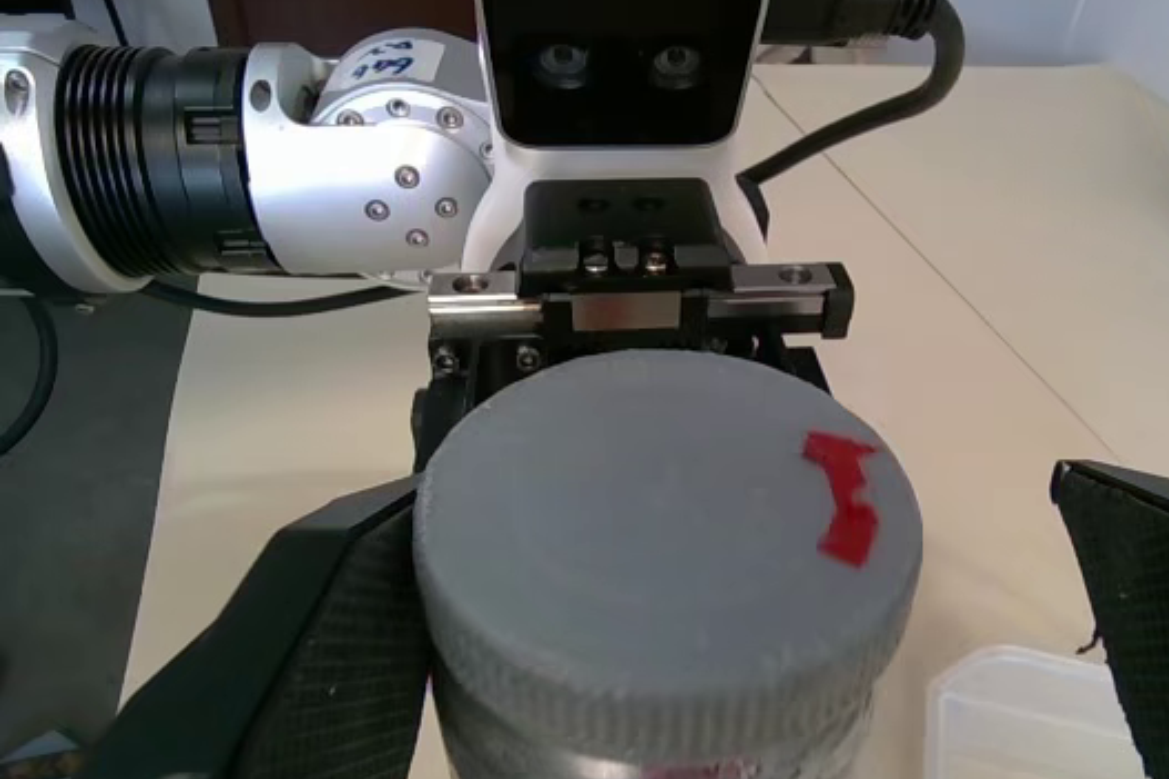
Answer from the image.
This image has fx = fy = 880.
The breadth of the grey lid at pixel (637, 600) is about 2 inches.
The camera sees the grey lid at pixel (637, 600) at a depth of 3 inches.
